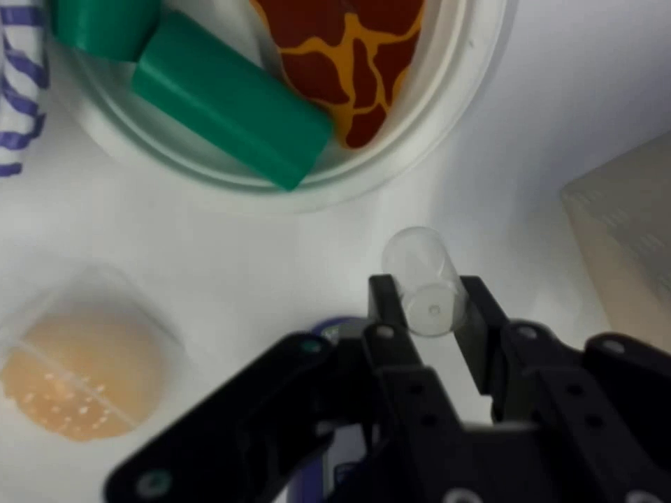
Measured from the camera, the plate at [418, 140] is eighteen centimetres away.
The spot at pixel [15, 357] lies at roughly twenty-one centimetres from the camera.
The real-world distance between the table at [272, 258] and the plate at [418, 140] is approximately eight centimetres.
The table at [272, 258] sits twenty-two centimetres from the camera.
